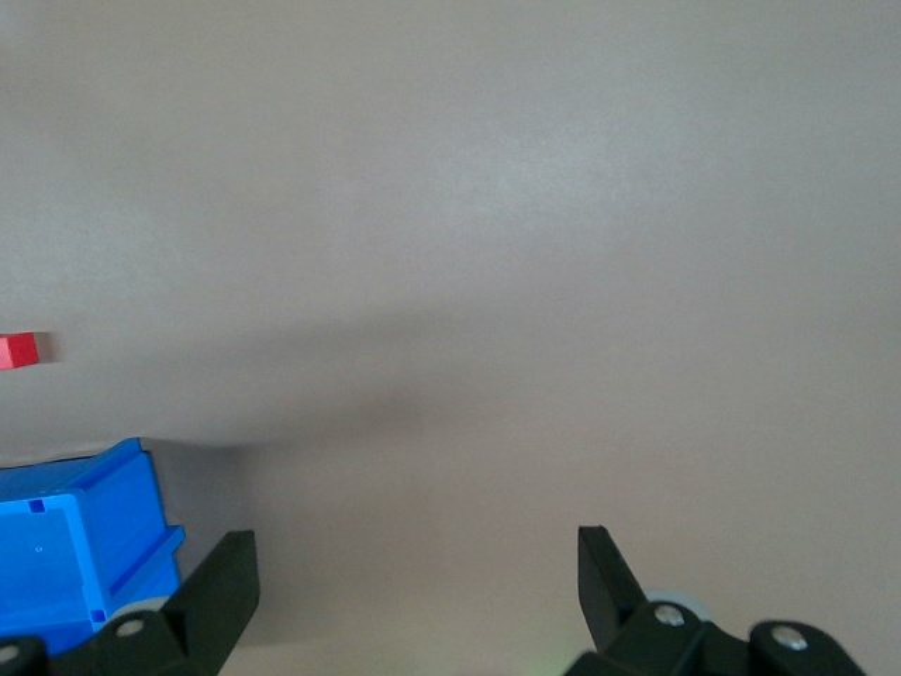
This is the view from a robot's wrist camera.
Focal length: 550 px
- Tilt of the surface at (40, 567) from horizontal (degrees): 0
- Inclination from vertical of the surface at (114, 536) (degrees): 6
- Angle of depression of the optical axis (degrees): 79
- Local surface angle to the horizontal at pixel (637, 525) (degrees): 0
